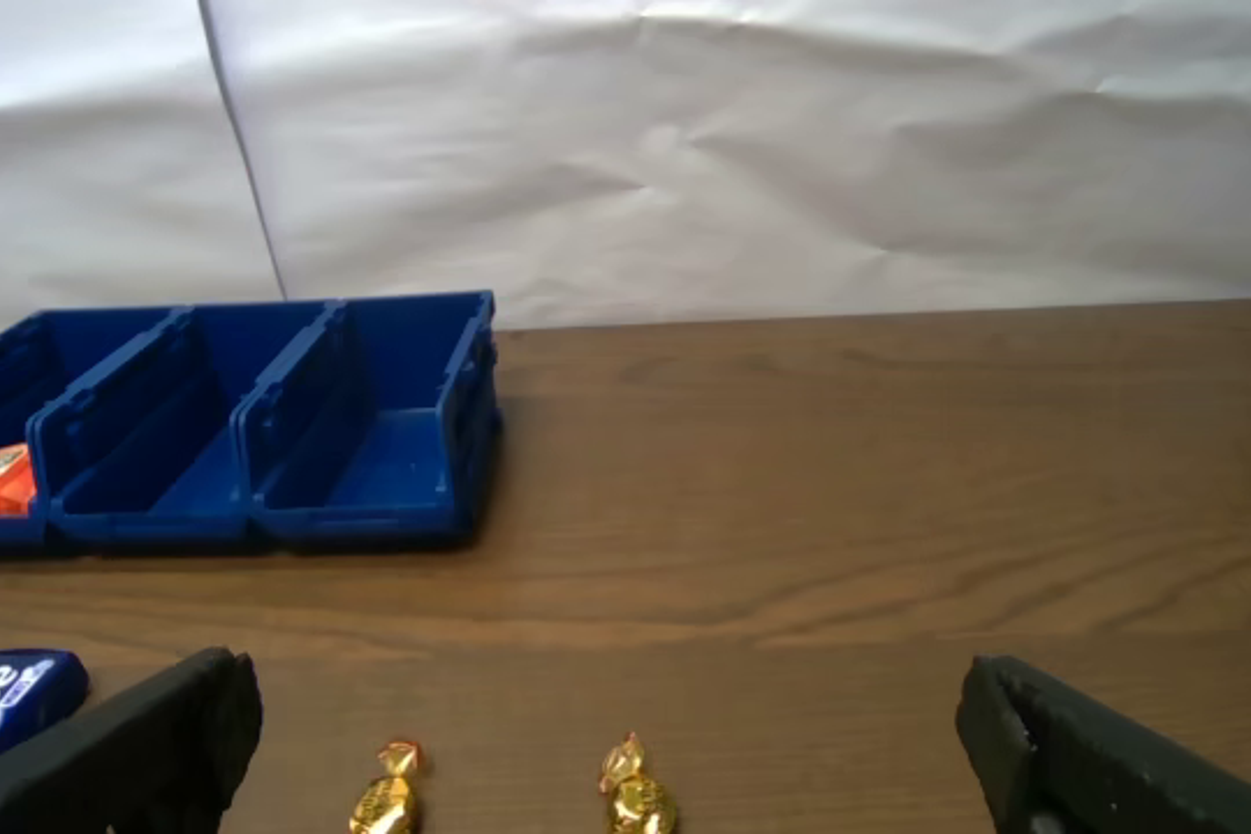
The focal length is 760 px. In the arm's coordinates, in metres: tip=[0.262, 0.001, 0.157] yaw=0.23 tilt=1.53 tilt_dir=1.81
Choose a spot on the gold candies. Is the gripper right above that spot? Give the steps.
Gold candies: pixel (392, 791)
Spot straight below the gripper: below the picture
Gap right in the picture ~ -0.084 m
Gap up in the picture ~ 0.080 m
Picture right, in the arm's axes = (cos(yaw), sin(yaw)) = (cos(0.23), sin(0.23)) = (0.974, 0.228)
Picture up, in the arm's axes = (-sin(yaw), cos(yaw)) = (-0.228, 0.974)
Move = gap right * picture right + gap up * picture up = -0.084 * (0.974, 0.228) + 0.080 * (-0.228, 0.974) = (-0.100, 0.059) m
New position = tip + move = (0.262, 0.001) + (-0.100, 0.059) = (0.162, 0.060) m
Distance to move = sqrt((-0.100)**2 + 0.059**2) = 0.116 m
Lined up (within 0.02 m)? 0.116 >= 0.02, so no
